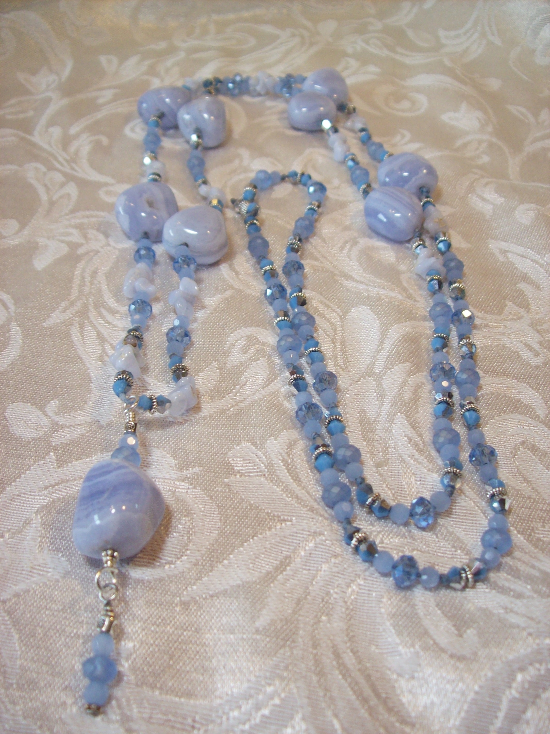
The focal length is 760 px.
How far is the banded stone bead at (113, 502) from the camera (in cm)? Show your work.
Endpoints: (119, 459), (120, 557)
Physical size ~ 1.9 cm
Apparent size = sqrt((120 - 119)**2 + (557 - 459)**2) = 98 px
Depth = focal length * physical size / apparent size = 760 * 1.9 / 98 = 14.7 cm
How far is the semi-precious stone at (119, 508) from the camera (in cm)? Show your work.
Endpoints: (119, 460), (119, 557)
Physical size ~ 1.9 cm
Apparent size = 557 - 460 = 97 px
Depth = focal length * physical size / apparent size = 760 * 1.9 / 97 = 14.9 cm
